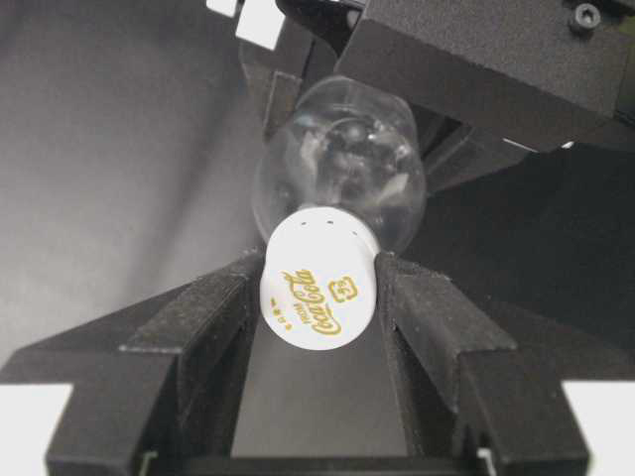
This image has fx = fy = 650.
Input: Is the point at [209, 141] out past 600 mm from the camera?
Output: no
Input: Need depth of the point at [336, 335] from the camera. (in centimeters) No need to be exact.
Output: Estimated at 18 cm.
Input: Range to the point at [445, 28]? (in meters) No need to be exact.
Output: Depth: 0.13 m.
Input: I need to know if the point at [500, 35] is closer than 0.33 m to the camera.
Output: yes
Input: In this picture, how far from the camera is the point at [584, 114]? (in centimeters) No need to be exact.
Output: 14 cm.
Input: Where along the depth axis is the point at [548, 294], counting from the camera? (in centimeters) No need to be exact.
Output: Estimated at 37 cm.
